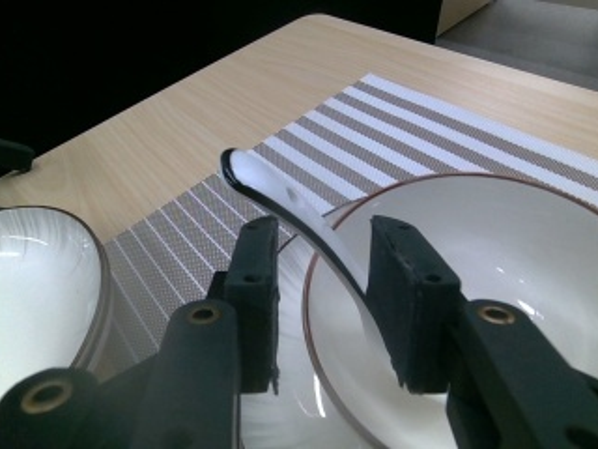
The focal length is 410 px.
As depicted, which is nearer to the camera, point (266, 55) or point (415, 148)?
point (415, 148)

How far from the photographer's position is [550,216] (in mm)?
153

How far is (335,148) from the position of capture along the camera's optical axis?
312 mm

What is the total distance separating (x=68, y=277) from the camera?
0.247 meters

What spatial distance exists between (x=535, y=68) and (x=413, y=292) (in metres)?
1.703

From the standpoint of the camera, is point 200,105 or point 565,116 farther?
point 200,105

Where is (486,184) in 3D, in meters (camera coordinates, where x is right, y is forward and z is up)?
(0.075, 0.164, 0.016)

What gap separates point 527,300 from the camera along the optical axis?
0.162m

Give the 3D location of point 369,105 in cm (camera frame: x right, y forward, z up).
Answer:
(5.9, 34.2, 10.0)

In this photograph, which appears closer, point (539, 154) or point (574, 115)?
point (539, 154)

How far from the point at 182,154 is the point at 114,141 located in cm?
8.2

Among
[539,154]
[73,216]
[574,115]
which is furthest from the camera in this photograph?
[574,115]

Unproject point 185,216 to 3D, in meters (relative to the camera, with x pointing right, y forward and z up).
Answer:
(-0.081, 0.289, 0.006)

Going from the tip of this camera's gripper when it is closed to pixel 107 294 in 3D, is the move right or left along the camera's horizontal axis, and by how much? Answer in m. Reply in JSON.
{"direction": "left", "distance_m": 0.105}

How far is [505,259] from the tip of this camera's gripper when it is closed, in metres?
0.093

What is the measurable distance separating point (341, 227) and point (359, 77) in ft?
0.854

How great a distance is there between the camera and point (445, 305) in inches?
2.96

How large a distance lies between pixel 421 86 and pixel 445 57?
2.17 inches

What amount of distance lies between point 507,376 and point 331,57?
402 mm

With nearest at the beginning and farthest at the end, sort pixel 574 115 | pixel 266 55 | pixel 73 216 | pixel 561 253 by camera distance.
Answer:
pixel 561 253 → pixel 73 216 → pixel 574 115 → pixel 266 55

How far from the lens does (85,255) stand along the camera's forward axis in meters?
0.239

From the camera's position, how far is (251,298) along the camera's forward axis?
7.4 centimetres

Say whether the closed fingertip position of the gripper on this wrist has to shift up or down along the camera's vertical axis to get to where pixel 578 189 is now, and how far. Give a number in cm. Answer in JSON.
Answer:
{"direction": "up", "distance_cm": 2.7}

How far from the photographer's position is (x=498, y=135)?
291mm

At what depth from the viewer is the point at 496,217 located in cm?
16.5

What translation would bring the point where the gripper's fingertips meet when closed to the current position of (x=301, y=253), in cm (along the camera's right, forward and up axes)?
(-0.5, 10.6, -0.9)

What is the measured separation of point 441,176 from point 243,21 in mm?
1212
